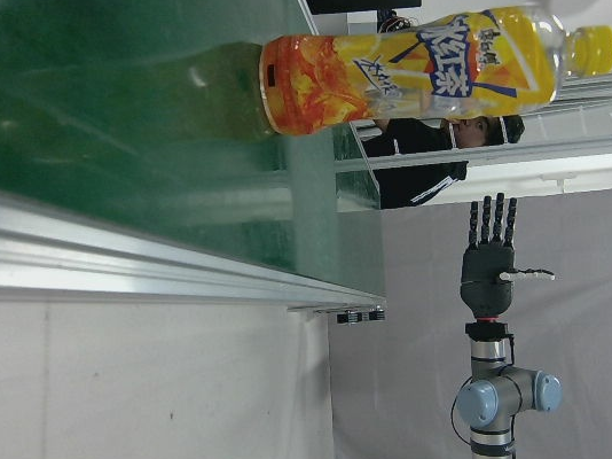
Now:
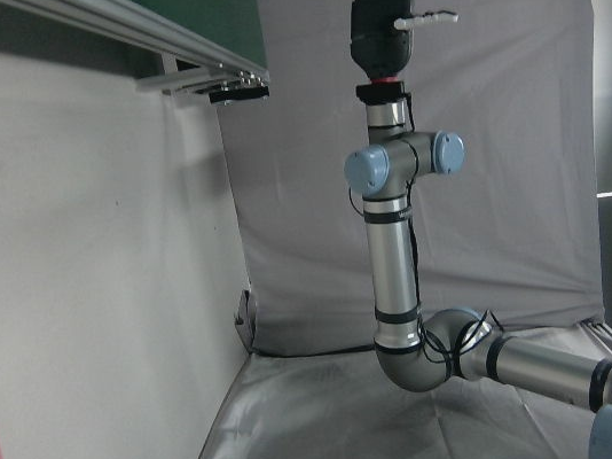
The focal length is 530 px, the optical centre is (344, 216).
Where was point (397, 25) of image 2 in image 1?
[502, 277]
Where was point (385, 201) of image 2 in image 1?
[492, 434]
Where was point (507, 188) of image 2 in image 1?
[594, 421]
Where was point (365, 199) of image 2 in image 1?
[473, 429]
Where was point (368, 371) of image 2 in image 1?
out of view
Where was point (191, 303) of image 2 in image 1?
out of view
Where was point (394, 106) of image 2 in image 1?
[497, 343]
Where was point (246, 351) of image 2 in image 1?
out of view
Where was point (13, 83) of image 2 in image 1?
[231, 320]
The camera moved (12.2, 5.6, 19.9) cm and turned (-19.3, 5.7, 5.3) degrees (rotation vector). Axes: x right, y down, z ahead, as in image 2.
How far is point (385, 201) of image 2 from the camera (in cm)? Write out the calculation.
Match in image 1: (492, 434)
Lens distortion: small
Corrected for the turn = (492, 434) rotated by (19.3, -5.7, -5.3) degrees = (438, 231)
Shift in x = 438 − 385 = 53 px
Pixels from centre = 438 − 344 = 94 px
Depth = (focal length × move right − pixels from centre × move ahead) ÷ shift = (530 × 12.2 − 94 × 19.9) ÷ 53 = (6466 − 1870.6) ÷ 53 = 4595.4 ÷ 53 = 86.7 cm
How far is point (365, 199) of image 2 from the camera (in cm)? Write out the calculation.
Match in image 1: (473, 429)
Lens distortion: small
Corrected for the turn = (473, 429) rotated by (19.3, -5.7, -5.3) degrees = (421, 229)
Shift in x = 421 − 365 = 56 px
Pixels from centre = 421 − 344 = 77 px
Depth = (focal length × move right − pixels from centre × move ahead) ÷ shift = (530 × 12.2 − 77 × 19.9) ÷ 56 = (6466 − 1532.3) ÷ 56 = 4933.7 ÷ 56 = 88.1 cm
